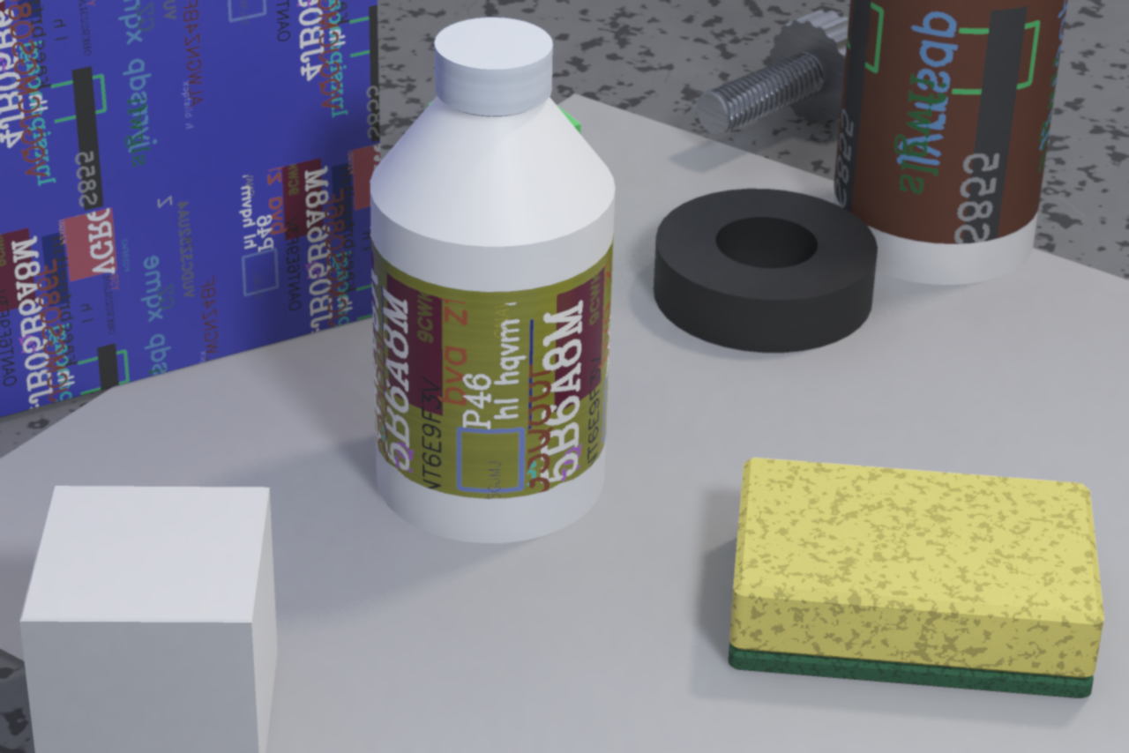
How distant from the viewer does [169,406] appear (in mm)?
758

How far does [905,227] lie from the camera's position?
817 millimetres

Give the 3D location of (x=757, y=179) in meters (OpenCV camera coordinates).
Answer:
(0.066, -0.067, 0.882)

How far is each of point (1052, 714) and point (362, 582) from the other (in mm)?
183

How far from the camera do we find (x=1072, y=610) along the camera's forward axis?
64.3 centimetres

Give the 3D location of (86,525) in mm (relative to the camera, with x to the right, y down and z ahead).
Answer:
(-115, 36, 620)

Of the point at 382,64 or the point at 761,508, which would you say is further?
the point at 382,64

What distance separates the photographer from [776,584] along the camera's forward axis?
0.649m

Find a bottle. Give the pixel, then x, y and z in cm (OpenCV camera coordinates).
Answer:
[491, 298], at (-1.9, -2.0, 66.2)

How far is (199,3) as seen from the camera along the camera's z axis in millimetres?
716

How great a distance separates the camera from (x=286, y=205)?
30.07 inches

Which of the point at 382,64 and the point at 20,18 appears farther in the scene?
the point at 382,64

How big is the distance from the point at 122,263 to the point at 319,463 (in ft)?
0.269

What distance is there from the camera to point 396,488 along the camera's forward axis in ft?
2.331

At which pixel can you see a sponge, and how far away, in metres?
[916, 578], 0.652 metres

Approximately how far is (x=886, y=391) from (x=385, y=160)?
0.182 metres

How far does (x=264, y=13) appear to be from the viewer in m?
0.728

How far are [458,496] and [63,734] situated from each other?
0.448ft

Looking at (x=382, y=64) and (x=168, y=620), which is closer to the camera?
(x=168, y=620)
